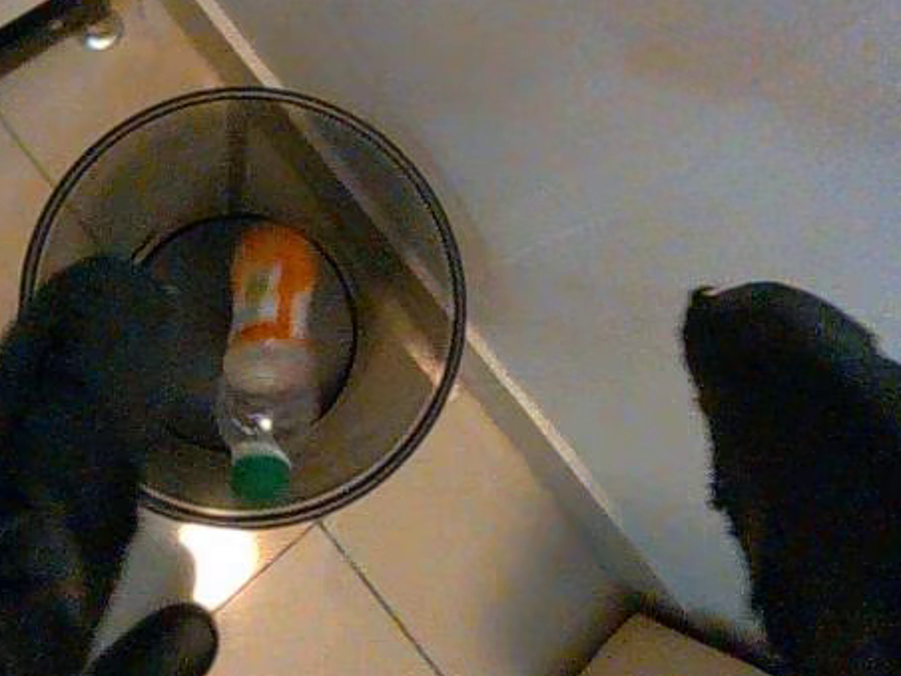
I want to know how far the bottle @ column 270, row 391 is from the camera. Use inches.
It's 21.2 inches away.
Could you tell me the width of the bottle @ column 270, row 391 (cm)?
About 6.2 centimeters, judging by the image.
